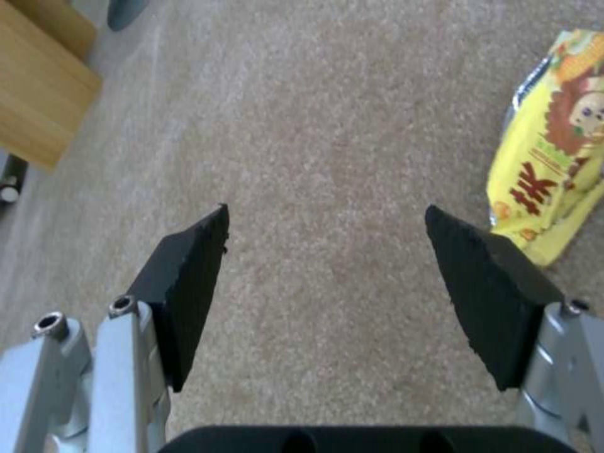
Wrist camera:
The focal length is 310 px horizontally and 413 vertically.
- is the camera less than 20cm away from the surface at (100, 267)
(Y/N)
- N
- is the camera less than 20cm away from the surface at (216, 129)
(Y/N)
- N
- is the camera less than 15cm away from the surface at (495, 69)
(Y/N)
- N
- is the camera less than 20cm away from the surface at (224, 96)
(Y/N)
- N
